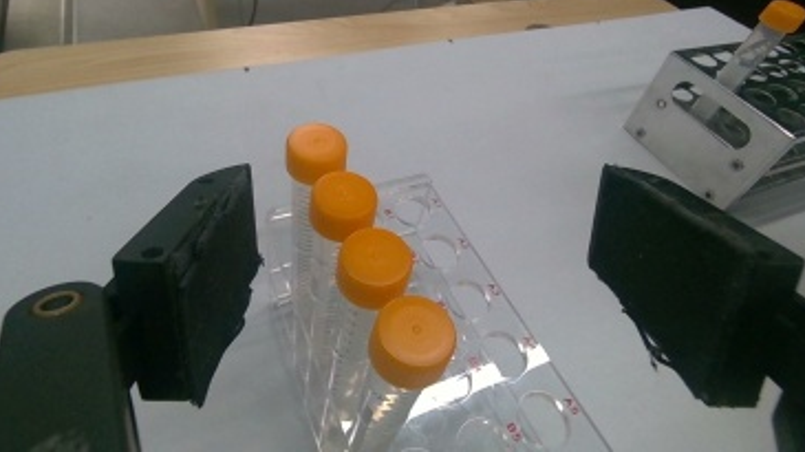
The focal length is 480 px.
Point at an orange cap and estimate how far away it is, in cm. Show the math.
Location: (411, 342)
Edges: (390, 383), (432, 300)
Size in pixels = √((432 − 390)² + (383 − 300)²) = 93 px
True size ≈ 2.2 cm
Distance from the camera = focal length × true size / size in pixels = 480 × 2.2 / 93 = 11.4 cm
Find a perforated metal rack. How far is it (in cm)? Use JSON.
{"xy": [744, 140], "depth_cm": 32.1}
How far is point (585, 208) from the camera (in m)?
0.330
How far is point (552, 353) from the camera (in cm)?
25.1
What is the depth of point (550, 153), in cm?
36.7
